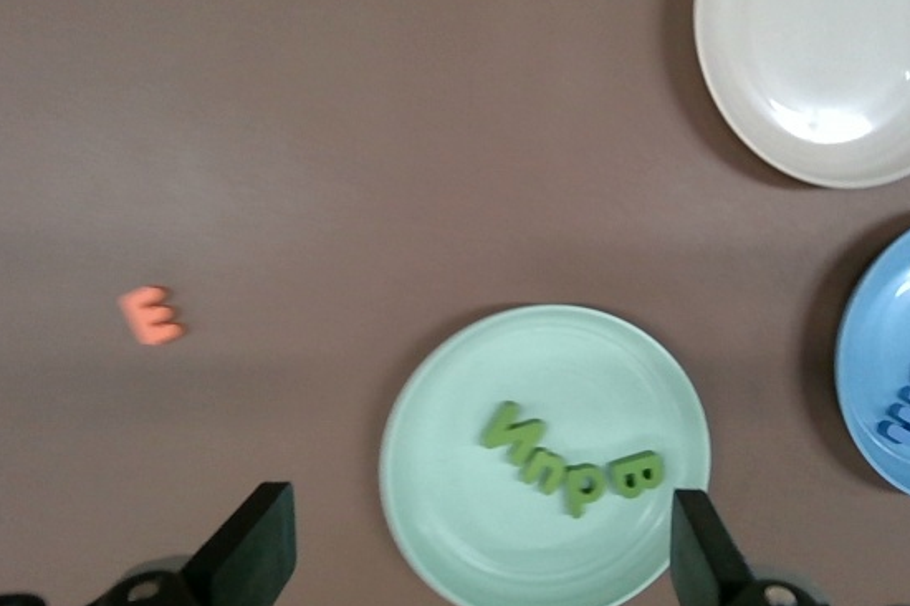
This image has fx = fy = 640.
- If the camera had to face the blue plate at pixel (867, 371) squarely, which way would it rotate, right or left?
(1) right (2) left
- (1)
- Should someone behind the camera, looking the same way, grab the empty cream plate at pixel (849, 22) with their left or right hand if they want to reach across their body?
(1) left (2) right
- (1)
